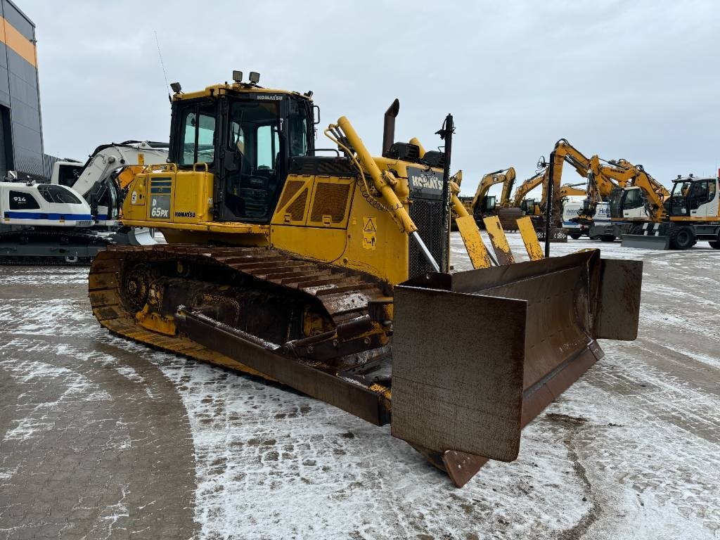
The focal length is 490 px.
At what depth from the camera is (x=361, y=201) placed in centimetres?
443

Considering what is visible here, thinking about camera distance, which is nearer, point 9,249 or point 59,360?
point 59,360

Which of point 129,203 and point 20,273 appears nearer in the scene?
point 129,203

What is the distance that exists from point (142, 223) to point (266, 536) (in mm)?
4757

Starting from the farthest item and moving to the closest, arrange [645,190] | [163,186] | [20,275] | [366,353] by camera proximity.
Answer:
[645,190]
[20,275]
[163,186]
[366,353]

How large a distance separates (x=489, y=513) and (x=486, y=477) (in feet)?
1.11

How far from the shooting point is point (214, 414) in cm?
363

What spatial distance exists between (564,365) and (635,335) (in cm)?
120

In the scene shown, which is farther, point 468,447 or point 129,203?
point 129,203

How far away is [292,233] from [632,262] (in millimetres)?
3290

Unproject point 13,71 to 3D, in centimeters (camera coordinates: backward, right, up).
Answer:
(-2403, -1694, 970)

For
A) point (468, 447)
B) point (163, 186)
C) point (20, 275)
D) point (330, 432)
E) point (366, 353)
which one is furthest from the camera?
point (20, 275)

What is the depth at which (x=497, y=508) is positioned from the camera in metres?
2.54

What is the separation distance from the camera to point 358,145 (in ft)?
14.2

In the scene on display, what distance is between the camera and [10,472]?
282 cm

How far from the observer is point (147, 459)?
117 inches

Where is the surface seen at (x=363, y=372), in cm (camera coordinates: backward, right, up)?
(-421, 3, -88)

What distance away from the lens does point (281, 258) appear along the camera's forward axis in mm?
4684

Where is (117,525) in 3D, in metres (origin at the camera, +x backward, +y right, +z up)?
(-2.37, -1.17, -1.23)

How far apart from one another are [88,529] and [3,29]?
28994mm

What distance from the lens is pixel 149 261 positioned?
5582 mm

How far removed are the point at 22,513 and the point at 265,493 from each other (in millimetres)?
1183

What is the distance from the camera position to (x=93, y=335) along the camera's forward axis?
19.1 feet
